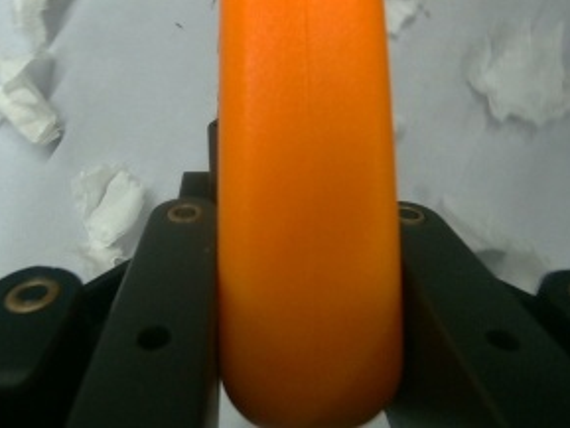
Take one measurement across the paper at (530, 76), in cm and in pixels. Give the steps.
Physical size ≈ 4.8 cm
Edges: (498, 27), (557, 118)
Apparent size = √((557 - 498)² + (118 - 27)²) = 108 px
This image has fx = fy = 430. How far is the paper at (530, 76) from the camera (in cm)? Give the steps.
Distance = focal length × physical size / apparent size = 430 × 4.8 / 108 = 19.1 cm
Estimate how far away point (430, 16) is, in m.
0.198
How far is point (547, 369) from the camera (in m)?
0.050
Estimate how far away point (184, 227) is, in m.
0.082
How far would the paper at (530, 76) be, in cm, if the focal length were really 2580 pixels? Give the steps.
Distance = focal length × physical size / apparent size = 2580 × 4.8 / 108 = 114.7 cm
